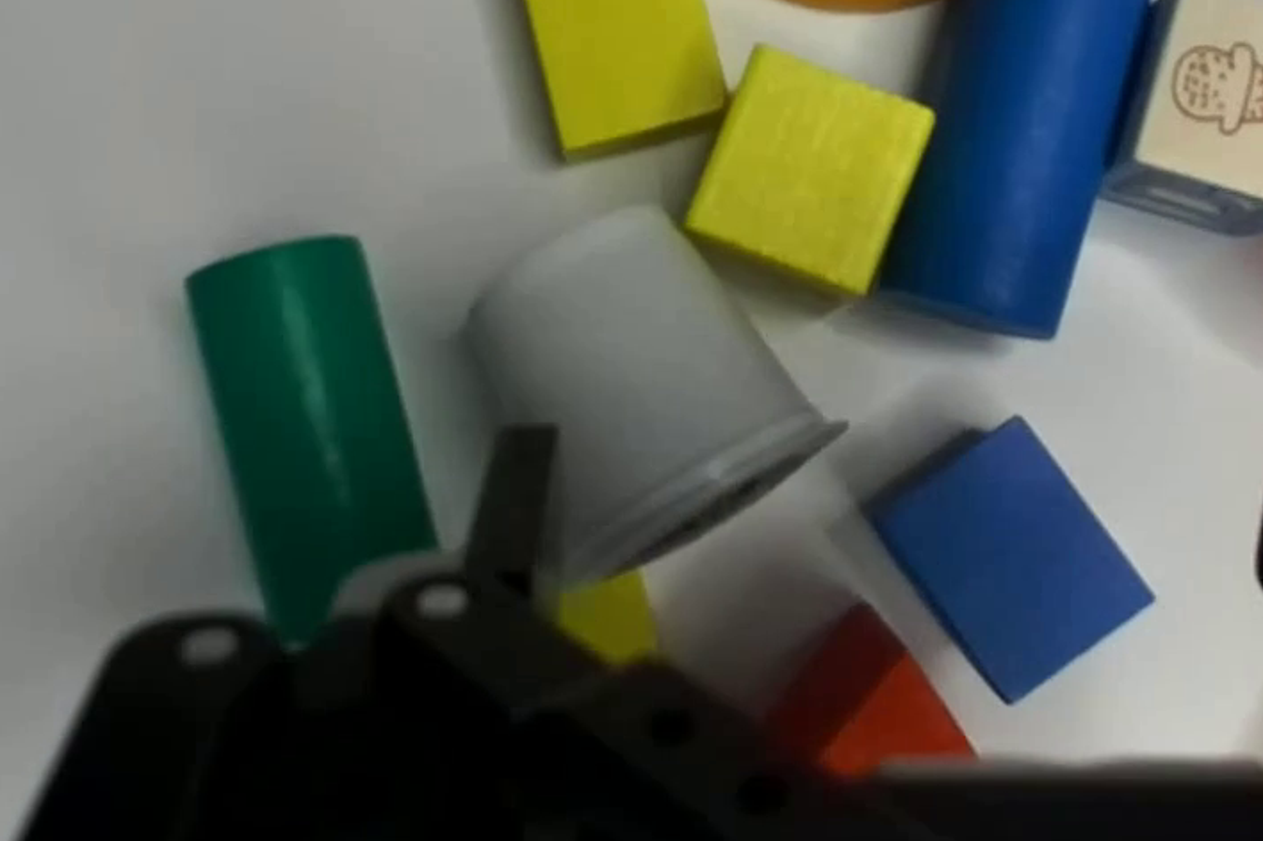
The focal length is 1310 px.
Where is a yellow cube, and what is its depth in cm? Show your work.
Pixel: (811, 171)
Edges: (770, 268), (846, 78)
Size in the image = √((846 - 770)² + (268 - 78)²) = 205 px
Physical size ≈ 3.3 cm
Distance from the camera = focal length × physical size / size in the image = 1310 × 3.3 / 205 = 21.1 cm
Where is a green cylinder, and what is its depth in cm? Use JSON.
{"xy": [305, 421], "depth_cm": 19.8}
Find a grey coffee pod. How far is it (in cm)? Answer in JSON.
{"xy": [635, 366], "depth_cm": 18.5}
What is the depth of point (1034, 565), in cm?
21.5
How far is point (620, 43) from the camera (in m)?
0.22
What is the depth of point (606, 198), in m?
0.23
